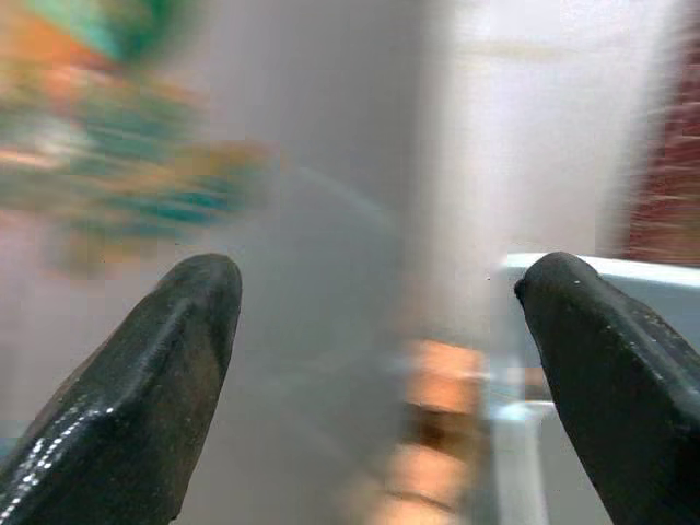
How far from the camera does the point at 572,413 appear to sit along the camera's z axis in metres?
0.083

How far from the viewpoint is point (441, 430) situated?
842mm

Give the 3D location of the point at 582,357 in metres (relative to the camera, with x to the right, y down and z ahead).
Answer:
(0.041, 0.018, 0.078)

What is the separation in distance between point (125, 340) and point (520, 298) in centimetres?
8.3

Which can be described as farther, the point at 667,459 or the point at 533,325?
the point at 533,325

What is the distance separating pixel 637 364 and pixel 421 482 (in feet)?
2.685

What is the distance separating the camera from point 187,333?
70 millimetres

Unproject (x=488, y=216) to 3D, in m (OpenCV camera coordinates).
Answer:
(0.276, -0.083, 0.875)

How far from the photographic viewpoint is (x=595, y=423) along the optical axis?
0.248 feet

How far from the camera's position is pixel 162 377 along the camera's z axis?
63 mm

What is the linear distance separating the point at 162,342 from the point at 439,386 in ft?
2.807

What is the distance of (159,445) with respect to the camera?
62 mm

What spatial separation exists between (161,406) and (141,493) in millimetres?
12

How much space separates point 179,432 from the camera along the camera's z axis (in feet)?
0.222

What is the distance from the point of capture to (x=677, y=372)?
0.060 meters

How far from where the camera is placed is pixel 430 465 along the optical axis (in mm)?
802

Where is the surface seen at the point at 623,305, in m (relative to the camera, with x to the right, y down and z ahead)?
(0.045, 0.008, 0.072)

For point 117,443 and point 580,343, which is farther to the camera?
point 580,343

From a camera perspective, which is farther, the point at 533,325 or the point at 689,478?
the point at 533,325

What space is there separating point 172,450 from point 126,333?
19 millimetres
